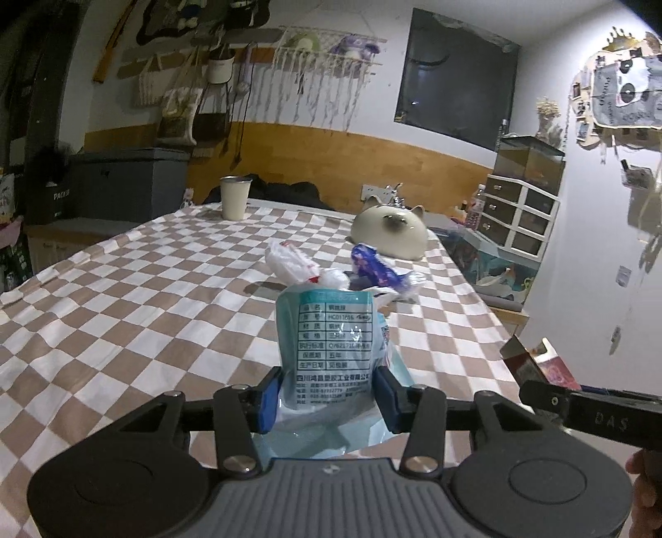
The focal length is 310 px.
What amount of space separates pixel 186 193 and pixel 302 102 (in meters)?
0.836

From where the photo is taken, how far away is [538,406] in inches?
6.17

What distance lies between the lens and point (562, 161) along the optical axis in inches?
35.64

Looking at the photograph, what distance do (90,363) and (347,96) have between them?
1646 mm

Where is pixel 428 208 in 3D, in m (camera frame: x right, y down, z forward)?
(0.535, -0.509, 1.575)

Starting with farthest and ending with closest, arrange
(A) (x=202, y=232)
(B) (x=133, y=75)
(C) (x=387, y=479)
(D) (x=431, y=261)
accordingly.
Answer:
(B) (x=133, y=75) > (D) (x=431, y=261) > (A) (x=202, y=232) > (C) (x=387, y=479)

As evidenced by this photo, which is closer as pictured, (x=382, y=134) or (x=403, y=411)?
(x=403, y=411)

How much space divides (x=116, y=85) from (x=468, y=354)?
7.955 ft

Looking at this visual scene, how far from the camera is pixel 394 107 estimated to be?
1.380 m

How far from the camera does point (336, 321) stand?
13.1 cm

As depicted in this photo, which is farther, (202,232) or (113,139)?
(113,139)

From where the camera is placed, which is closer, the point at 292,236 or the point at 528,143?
the point at 292,236

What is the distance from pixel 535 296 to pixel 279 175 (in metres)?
1.405

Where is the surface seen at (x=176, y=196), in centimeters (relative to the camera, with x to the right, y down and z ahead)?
(-86.0, -58.9, 151.2)

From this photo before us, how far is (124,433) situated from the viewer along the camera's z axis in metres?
0.063

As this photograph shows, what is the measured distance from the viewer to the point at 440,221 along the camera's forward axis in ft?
4.474

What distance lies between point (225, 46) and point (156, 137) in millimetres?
670

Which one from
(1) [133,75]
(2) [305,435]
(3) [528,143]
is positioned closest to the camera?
(2) [305,435]

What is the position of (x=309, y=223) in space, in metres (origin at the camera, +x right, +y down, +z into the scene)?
(-0.053, -0.201, 0.779)

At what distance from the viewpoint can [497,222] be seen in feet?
3.695

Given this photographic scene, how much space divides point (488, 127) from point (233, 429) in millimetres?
1915

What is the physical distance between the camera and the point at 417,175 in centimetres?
151.2

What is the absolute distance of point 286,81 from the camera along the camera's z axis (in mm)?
1339
